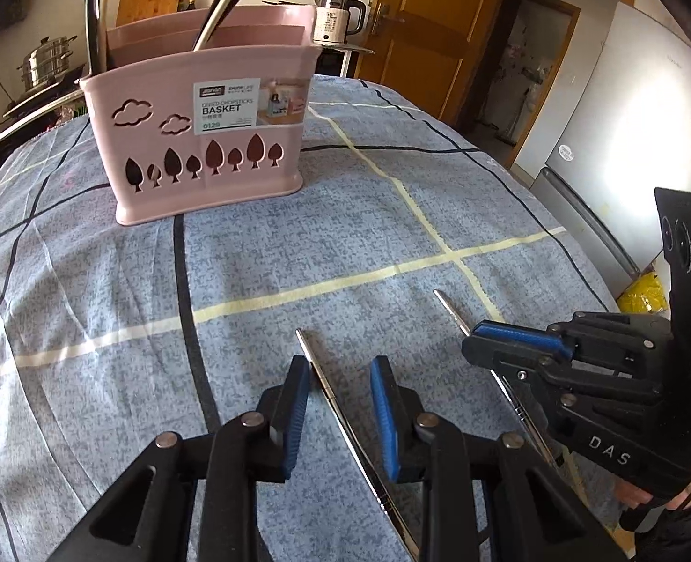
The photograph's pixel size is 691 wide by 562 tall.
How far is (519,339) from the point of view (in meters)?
0.128

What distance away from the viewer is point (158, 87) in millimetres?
103

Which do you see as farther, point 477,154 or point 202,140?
point 477,154

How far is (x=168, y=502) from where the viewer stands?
4.2 cm

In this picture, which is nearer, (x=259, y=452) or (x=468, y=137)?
(x=259, y=452)

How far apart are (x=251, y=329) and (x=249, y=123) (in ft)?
0.400

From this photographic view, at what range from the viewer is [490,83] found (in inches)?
91.35

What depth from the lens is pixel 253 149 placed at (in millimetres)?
167

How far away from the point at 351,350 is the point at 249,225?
0.324 ft

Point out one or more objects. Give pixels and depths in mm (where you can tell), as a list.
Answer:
- pink chopstick basket (202, 133): 140 mm
- fridge (623, 109)

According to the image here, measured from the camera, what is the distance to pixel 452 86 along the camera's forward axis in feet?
4.455

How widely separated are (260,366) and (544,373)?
0.414ft

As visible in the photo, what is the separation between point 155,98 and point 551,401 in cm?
23.7

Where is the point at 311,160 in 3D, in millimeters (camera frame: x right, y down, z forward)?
(-30, -106, 237)

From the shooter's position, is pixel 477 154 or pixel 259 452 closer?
pixel 259 452

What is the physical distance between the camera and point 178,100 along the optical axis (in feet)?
0.382

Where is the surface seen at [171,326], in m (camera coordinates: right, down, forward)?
(-0.085, 0.021, 0.121)

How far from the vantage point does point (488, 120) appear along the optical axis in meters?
2.814
